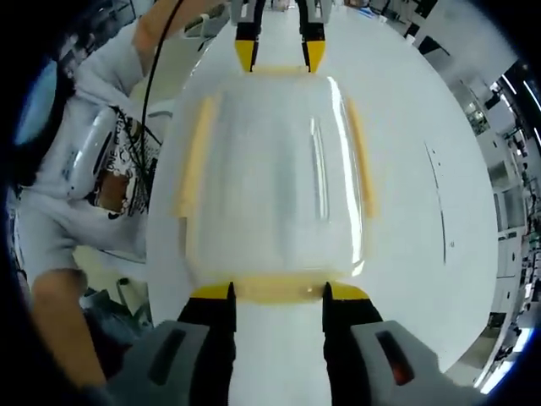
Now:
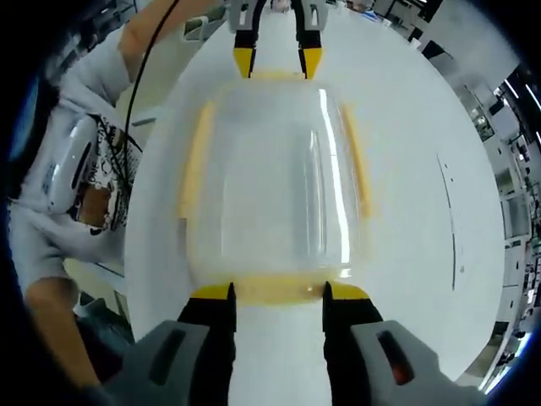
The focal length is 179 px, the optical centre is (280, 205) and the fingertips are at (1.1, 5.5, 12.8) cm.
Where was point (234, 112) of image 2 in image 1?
[236, 106]
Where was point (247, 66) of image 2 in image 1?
[248, 59]
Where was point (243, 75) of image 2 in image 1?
[245, 69]
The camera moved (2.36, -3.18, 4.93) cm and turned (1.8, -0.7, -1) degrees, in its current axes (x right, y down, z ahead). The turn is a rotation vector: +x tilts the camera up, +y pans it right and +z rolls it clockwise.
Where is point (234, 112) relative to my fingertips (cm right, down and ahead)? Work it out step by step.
Same point in image 1: (236, 106)
Lens distortion: too large to triangulate
Depth ≈ 23.8 cm
Right of the camera ≈ -6.9 cm
Down from the camera ≈ -14.2 cm
From the fingertips = (right, down, depth) − fingertips = (-6.9, -14.2, 23.8) − (1.1, 5.5, 12.8) = (-8.0, -19.7, 11.0) cm
Between the fingers? no
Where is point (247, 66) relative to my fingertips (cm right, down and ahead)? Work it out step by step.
Same point in image 1: (248, 59)
Lens distortion: too large to triangulate
Depth ≈ 14.9 cm
Right of the camera ≈ -3.6 cm
Down from the camera ≈ -15.2 cm
From the fingertips = (right, down, depth) − fingertips = (-3.6, -15.2, 14.9) − (1.1, 5.5, 12.8) = (-4.7, -20.7, 2.1) cm
Between the fingers? no
